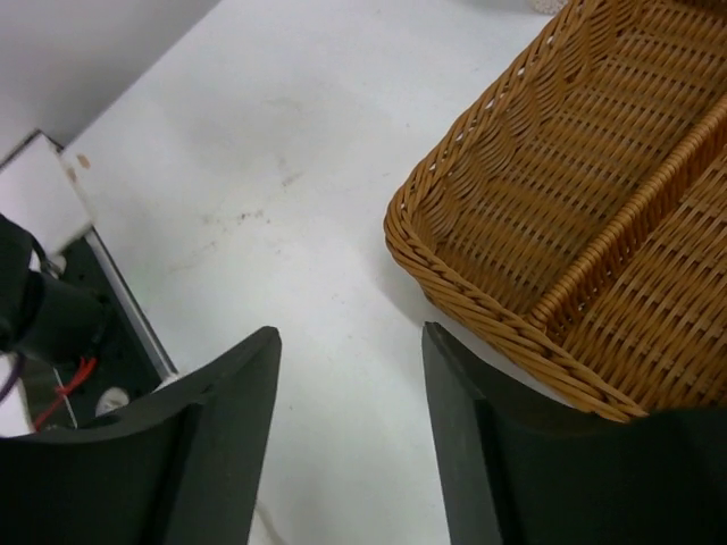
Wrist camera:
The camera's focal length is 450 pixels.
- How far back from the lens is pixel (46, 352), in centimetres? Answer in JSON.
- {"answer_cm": 32.8}
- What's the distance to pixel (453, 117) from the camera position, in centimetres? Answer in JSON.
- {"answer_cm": 33.4}
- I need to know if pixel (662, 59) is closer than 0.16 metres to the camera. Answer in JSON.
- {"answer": false}
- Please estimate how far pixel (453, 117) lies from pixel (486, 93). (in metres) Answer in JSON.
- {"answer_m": 0.080}
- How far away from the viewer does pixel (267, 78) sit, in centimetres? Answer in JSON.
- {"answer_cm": 42.8}
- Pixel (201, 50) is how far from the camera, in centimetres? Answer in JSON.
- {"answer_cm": 48.9}
